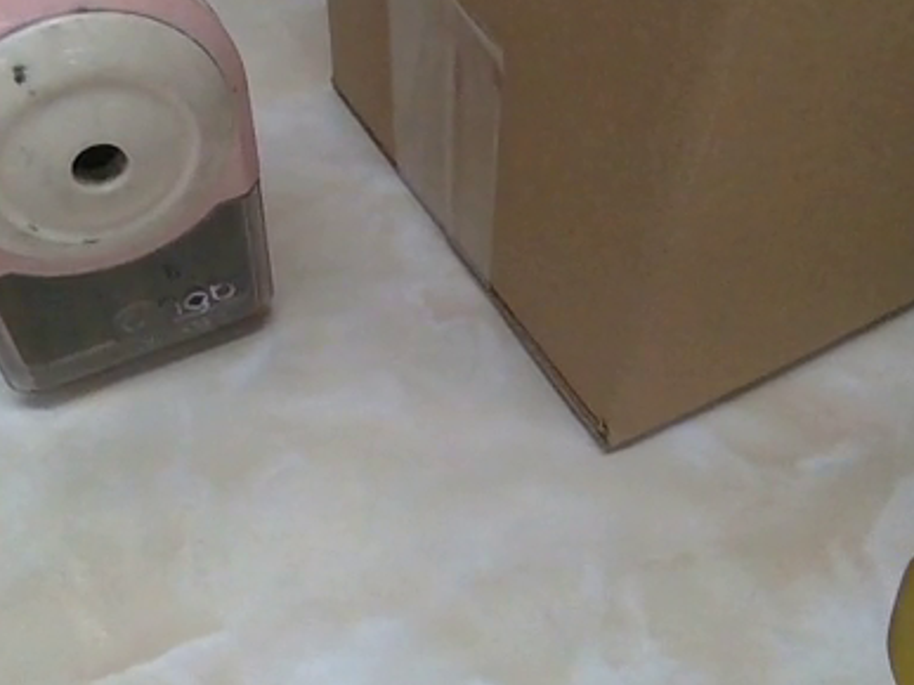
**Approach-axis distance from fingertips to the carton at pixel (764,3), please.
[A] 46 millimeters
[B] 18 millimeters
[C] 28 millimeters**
A

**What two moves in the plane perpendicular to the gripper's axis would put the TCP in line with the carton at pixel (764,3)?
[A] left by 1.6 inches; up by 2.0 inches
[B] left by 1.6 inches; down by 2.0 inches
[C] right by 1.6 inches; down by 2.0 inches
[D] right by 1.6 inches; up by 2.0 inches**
D

